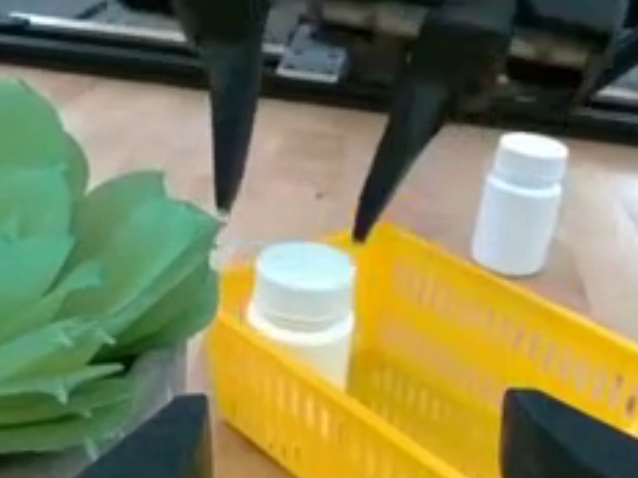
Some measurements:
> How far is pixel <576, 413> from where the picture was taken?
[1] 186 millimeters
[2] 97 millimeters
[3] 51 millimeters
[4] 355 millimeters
2
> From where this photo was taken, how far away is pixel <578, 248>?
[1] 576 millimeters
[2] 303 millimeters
1
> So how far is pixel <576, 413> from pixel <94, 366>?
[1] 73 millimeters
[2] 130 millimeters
1
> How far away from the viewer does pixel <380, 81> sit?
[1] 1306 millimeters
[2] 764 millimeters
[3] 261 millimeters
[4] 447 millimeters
2
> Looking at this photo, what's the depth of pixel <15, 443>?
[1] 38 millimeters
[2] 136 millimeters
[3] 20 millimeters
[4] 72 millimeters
2
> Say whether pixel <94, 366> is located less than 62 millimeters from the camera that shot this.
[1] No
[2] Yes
1
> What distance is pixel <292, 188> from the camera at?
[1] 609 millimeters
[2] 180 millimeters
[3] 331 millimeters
1
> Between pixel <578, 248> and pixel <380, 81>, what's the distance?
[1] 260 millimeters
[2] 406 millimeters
1
